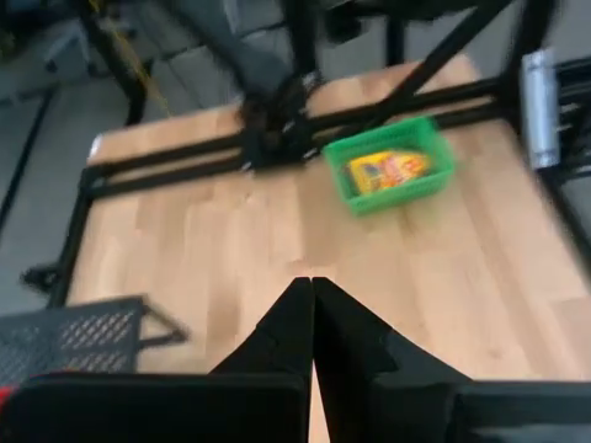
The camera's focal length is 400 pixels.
Which is nearer in depth, the point at <434, 286> or the point at <221, 224>? Reply in plain English.
The point at <434, 286> is nearer the lens.
Judging from the image, how far is the point at <148, 249> from the green basket @ <389, 166>? Reply in plain English.
Estimated: 423 mm.
Which is closer to where the photo was taken from, the green basket @ <389, 166> or the point at <253, 368>? Reply in plain English.
The point at <253, 368> is the nearer one.
Which is further off, the point at <403, 256> or the point at <148, 249>? Reply in plain English.
The more distant is the point at <148, 249>.
Tell me how far into the scene the point at <441, 229> sits, measured from the camera. Reply in plain English.
Roughly 585 mm.
Let me check the distance from the point at <221, 224> to the point at <434, 286>. Reply in plain English.
My estimate is 343 mm.
Camera distance of the point at <589, 252>? Reply in plain English.
Looks like 525 mm.
Calculate the distance from the point at <441, 229> to the point at <403, 256>. Reply in plain English.
My estimate is 70 mm.
